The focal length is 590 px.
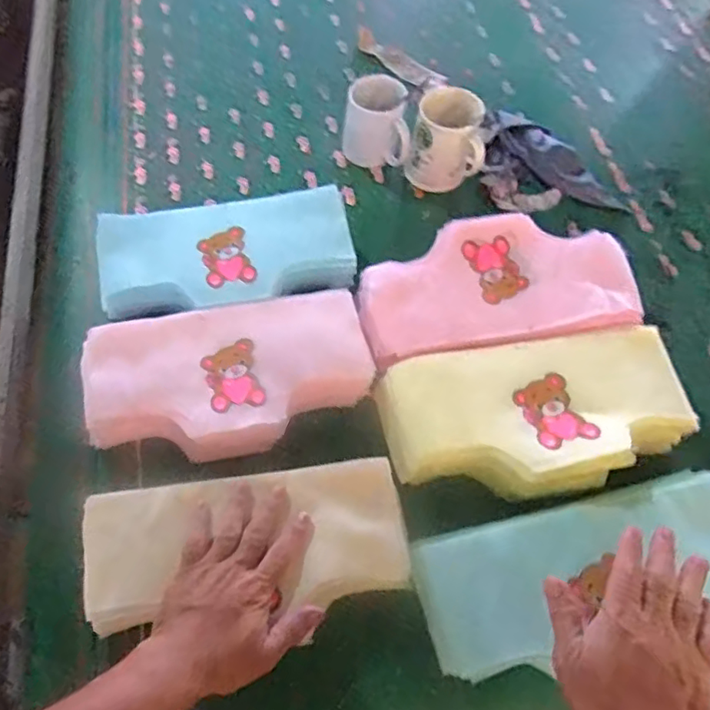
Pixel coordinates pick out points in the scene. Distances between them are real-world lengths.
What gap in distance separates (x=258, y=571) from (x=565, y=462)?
31.6 centimetres

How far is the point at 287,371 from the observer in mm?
653

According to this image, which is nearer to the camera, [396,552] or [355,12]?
[396,552]

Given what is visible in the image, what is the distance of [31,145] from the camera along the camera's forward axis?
87.5 centimetres

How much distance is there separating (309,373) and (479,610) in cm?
28.9

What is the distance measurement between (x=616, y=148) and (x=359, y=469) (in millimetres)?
713

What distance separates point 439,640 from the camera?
22.02 inches

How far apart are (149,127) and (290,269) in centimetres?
43.2

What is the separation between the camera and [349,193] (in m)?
0.90

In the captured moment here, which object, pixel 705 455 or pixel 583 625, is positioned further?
pixel 705 455

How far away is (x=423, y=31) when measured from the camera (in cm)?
112.5

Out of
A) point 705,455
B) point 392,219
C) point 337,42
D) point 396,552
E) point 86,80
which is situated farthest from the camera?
point 337,42

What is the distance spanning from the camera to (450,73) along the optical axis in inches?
42.14

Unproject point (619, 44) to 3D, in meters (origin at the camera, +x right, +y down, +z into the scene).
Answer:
(0.455, -0.544, 1.150)

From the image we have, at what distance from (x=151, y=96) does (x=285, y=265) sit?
1.632 feet

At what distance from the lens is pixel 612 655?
47.2 cm

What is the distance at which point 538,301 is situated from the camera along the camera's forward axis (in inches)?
28.91

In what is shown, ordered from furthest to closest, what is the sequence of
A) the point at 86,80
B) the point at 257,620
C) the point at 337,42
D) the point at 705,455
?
1. the point at 337,42
2. the point at 86,80
3. the point at 705,455
4. the point at 257,620

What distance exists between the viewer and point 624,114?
3.431 ft

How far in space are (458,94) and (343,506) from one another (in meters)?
0.60

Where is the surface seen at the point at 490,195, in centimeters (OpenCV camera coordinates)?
(19.1, -23.2, 91.6)

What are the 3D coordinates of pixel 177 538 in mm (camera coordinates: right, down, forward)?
(-177, 184, 558)

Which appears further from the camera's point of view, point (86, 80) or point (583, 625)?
point (86, 80)
